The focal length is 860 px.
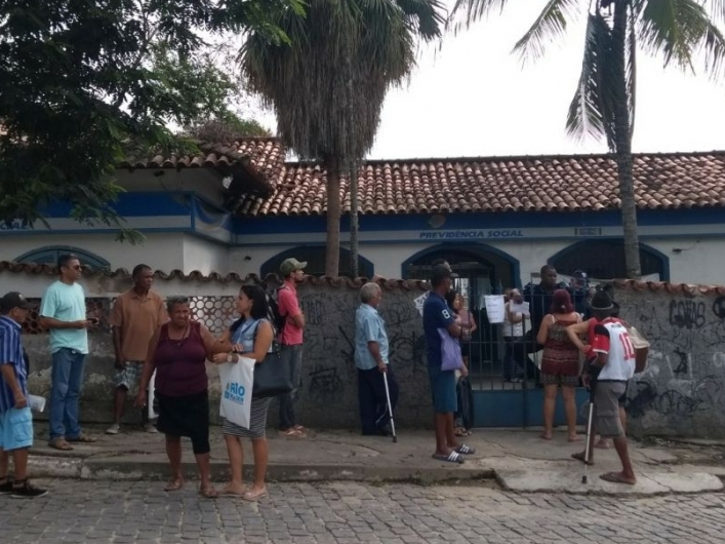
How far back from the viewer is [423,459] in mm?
7716

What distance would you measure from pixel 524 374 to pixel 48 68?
5.83 m

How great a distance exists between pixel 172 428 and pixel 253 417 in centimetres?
63

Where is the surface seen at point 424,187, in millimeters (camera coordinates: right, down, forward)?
(1364, -1883, 19139)

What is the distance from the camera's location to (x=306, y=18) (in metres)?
14.0

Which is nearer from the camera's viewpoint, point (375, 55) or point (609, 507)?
point (609, 507)

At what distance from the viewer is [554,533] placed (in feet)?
19.6

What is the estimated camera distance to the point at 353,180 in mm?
15745

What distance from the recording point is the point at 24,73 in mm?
7929

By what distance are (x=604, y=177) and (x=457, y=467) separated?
13.3m

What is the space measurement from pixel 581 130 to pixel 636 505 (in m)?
8.82

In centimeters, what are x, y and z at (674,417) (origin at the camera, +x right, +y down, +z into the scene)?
(340, 159, 953)

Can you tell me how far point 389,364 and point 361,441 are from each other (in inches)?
38.7

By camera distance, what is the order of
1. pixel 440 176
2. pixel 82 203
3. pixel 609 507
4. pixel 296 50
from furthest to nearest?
pixel 440 176, pixel 296 50, pixel 82 203, pixel 609 507

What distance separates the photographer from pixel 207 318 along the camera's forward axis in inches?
357

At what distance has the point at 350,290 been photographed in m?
9.32

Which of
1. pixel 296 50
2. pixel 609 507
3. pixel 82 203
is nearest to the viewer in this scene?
pixel 609 507

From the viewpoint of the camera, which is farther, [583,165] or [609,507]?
[583,165]

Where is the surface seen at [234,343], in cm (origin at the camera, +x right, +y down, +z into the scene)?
(-96, 53, 637)

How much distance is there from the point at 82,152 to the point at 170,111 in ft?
3.16

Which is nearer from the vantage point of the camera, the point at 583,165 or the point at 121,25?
the point at 121,25

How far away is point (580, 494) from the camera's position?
712cm

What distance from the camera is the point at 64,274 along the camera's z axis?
7.46m
